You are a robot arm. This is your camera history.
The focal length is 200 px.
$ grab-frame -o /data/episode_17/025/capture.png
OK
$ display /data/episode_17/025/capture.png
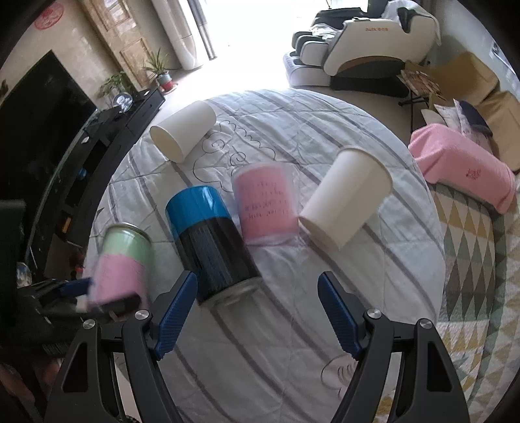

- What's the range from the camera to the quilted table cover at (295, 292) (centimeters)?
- 19.0 cm
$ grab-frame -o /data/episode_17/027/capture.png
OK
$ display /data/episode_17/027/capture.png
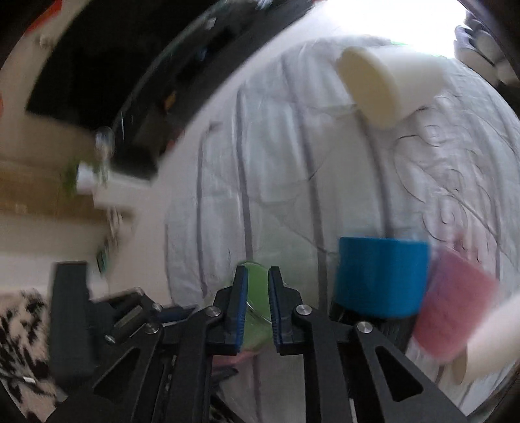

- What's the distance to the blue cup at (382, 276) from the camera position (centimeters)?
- 8.7 cm
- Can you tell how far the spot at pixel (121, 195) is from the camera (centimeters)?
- 134.1 cm
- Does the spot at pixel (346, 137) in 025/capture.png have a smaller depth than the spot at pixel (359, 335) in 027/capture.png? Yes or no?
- no
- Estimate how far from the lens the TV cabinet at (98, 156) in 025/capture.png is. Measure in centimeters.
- 113.2 cm
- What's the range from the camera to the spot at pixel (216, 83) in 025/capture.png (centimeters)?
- 156.4 cm
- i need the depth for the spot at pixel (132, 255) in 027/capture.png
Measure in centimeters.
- 156.1 cm
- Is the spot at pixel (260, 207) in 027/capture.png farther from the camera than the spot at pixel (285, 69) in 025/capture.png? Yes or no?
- no
